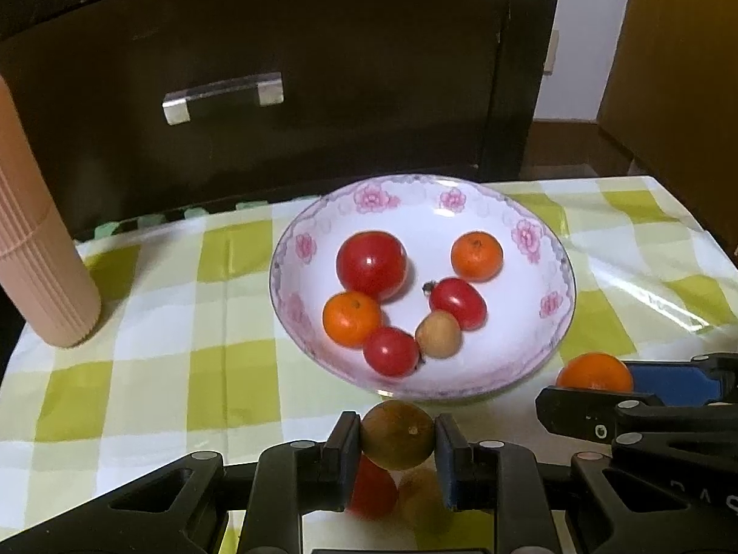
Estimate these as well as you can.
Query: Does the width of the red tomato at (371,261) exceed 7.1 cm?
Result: No
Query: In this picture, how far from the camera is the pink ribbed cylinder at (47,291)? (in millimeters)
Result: 218 mm
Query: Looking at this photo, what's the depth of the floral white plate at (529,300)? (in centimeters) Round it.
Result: 28 cm
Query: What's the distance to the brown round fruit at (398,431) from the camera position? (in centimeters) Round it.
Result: 14 cm
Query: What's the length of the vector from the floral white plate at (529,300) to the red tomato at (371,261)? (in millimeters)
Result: 103 mm
